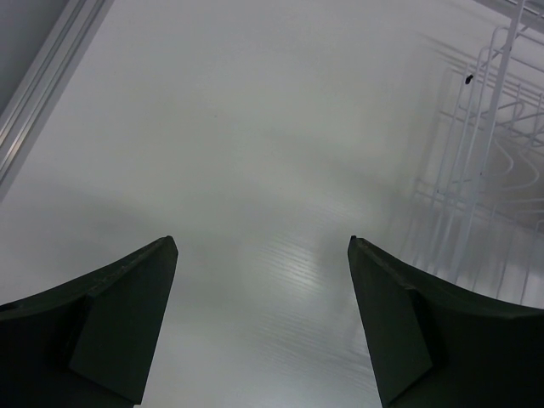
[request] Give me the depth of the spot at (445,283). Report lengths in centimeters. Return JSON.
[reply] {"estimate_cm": 9}
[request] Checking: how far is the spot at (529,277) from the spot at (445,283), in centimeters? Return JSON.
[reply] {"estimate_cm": 41}
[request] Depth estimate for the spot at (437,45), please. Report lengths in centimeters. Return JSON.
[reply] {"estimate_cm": 43}
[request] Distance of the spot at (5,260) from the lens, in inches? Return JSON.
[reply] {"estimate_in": 13}
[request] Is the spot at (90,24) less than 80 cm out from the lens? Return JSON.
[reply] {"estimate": true}
